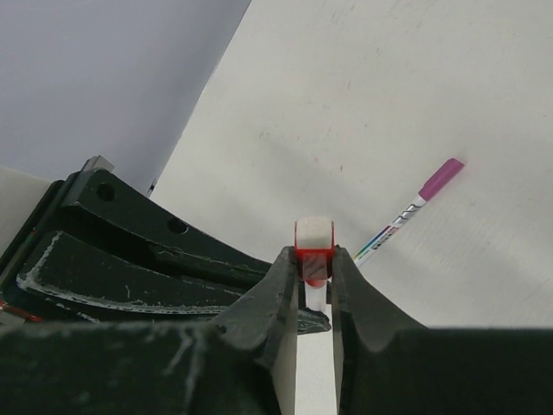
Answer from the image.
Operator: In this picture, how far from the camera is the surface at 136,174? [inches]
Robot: 27.3 inches
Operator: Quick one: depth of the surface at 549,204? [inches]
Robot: 10.1 inches
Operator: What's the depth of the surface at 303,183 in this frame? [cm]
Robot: 41.6 centimeters
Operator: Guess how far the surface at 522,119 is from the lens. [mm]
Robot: 281 millimeters
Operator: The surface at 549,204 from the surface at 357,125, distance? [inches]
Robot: 7.4 inches
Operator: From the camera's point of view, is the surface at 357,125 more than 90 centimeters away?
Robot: nope
